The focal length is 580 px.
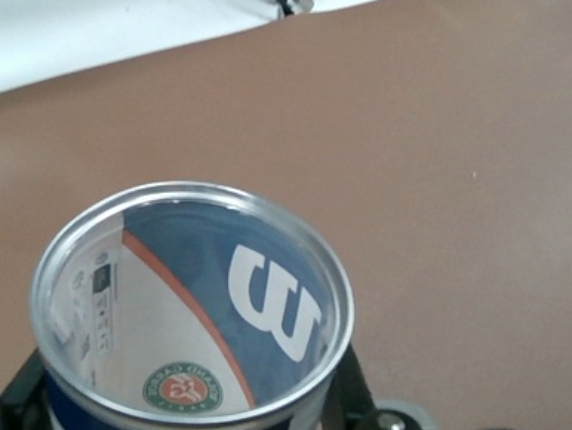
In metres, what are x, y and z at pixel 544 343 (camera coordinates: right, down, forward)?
(0.189, 0.093, 0.450)

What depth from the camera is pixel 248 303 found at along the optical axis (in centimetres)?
17.5

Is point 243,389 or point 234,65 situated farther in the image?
point 234,65

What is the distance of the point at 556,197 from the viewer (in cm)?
55.7

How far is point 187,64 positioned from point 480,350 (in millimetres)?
352

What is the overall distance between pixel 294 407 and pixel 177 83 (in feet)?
1.439

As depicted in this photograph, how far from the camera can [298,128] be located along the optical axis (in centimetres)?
52.6

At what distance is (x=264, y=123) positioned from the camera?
1.698ft

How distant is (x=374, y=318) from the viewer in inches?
16.68

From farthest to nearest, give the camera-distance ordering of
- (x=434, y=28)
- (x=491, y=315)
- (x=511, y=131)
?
(x=434, y=28), (x=511, y=131), (x=491, y=315)

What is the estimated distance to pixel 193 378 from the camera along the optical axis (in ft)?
0.610

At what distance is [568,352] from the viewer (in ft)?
1.481

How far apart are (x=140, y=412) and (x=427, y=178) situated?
447mm

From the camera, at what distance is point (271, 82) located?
1.822ft

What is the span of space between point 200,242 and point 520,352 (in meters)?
0.344

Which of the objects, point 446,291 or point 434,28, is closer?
point 446,291

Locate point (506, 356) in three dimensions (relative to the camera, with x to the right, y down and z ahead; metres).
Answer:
(0.155, 0.100, 0.434)

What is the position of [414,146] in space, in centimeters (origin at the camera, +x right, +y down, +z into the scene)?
(11.9, -6.6, 55.1)

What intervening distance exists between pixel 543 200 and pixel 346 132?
0.190 meters

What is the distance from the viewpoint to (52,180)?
1.377 feet

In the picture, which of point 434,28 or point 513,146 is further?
point 434,28

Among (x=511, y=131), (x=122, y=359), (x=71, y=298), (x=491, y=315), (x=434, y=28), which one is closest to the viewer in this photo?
(x=71, y=298)

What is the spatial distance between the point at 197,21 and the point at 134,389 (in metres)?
0.494
